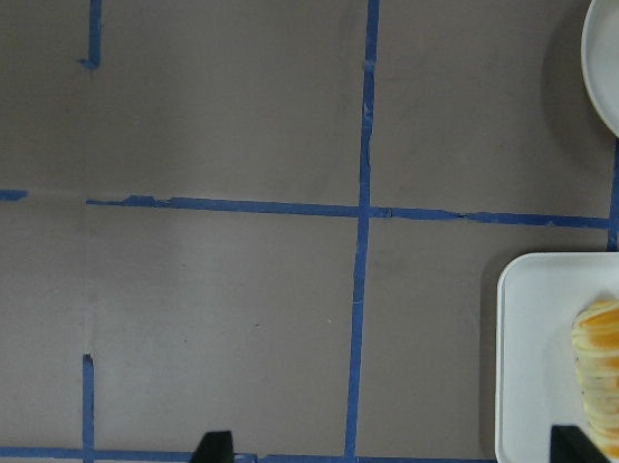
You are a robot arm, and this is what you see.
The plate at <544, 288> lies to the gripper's right.
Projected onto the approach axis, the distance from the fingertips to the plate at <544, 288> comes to 33.3 cm.
